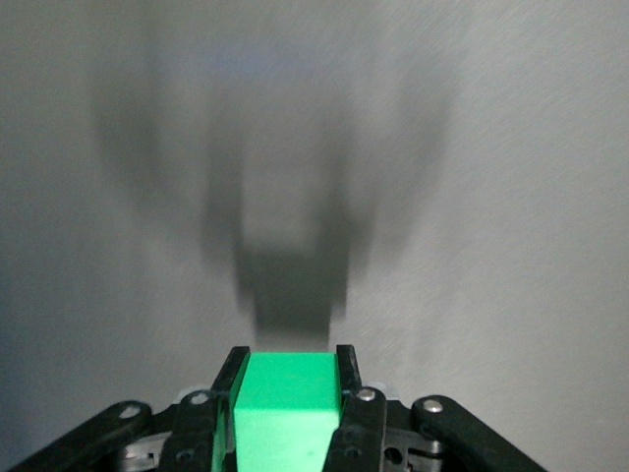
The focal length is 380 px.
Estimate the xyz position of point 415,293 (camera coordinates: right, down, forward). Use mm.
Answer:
(44, 24, 172)

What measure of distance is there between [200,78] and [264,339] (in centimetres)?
12.0

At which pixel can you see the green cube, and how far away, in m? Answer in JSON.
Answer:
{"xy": [285, 402], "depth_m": 0.120}

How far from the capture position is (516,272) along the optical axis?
0.539ft

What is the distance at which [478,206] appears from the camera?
0.156 m

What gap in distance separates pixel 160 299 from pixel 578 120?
19.3 cm

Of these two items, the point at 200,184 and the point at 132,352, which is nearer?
the point at 200,184

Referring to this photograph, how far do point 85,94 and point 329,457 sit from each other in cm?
16.1

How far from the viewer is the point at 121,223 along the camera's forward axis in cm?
17.2

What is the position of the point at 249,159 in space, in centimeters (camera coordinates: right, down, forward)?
(-2.8, -3.3, 15.7)

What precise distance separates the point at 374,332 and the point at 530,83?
0.121m

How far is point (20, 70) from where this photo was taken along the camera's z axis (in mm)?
153

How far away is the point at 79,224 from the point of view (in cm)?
17.3

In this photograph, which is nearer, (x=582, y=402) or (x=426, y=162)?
(x=426, y=162)

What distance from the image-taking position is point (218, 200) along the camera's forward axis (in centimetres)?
16.4

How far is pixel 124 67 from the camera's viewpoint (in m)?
0.149

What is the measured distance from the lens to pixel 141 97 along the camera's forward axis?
0.152 m

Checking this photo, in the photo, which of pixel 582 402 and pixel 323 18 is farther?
pixel 582 402
